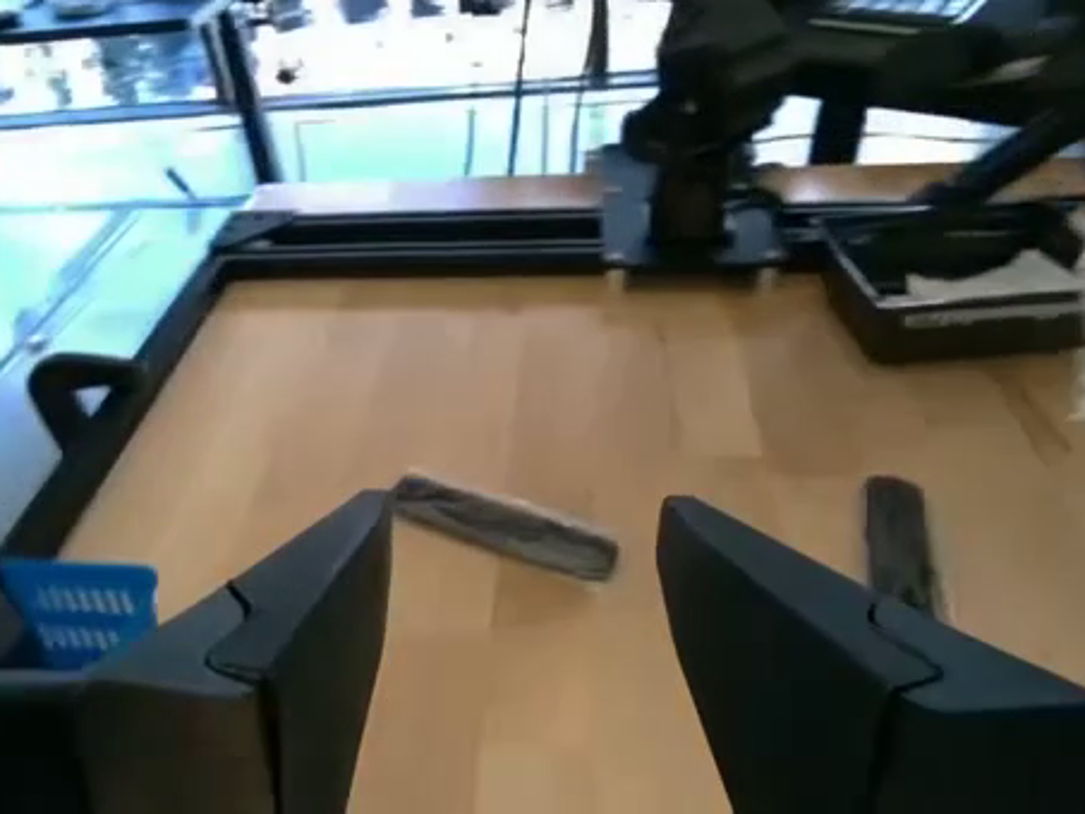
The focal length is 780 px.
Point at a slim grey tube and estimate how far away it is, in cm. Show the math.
Location: (506, 527)
Endpoints: (393, 488), (616, 562)
Apparent size = √((616 - 393)² + (562 - 488)²) = 235 px
True size ≈ 12.7 cm
Distance = focal length · true size / apparent size = 780 · 12.7 / 235 = 42.2 cm
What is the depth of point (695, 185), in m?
0.533
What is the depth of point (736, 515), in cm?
39.8
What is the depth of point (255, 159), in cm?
218.6
